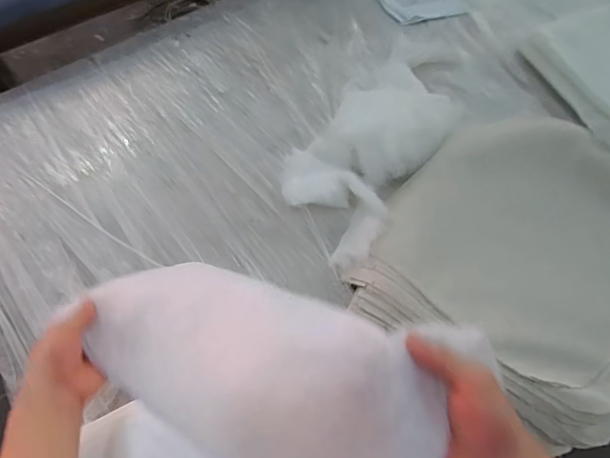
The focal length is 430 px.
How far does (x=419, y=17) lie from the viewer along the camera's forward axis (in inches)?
47.96

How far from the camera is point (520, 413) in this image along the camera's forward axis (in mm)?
691

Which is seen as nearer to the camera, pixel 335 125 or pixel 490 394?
pixel 490 394

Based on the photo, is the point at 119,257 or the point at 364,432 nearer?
the point at 364,432

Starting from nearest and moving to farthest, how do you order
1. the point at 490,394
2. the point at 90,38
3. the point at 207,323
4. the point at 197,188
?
the point at 490,394
the point at 207,323
the point at 197,188
the point at 90,38

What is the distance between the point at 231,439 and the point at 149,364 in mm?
126

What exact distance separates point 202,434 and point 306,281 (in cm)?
42.4

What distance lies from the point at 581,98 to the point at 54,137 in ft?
3.86

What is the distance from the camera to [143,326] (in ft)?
1.54

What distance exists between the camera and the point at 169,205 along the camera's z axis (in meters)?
0.86

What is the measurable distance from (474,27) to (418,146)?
508 millimetres

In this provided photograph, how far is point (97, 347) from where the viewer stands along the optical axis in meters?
0.46

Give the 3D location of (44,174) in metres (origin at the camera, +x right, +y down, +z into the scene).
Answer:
(-0.554, -0.116, 0.845)

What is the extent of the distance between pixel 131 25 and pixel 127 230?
1.61 meters

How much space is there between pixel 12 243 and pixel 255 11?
85.3 centimetres

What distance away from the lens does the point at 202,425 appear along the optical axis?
41.2 centimetres

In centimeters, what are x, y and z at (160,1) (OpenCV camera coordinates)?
(-70.7, -109.1, 204.8)

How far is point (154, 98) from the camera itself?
3.254 ft

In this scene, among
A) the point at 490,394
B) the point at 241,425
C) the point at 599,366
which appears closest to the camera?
the point at 490,394

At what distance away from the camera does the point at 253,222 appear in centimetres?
85.3

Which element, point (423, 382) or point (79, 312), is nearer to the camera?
point (423, 382)

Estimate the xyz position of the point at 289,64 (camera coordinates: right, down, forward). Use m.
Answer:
(-0.046, -0.403, 1.087)

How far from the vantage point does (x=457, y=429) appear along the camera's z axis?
1.193 ft
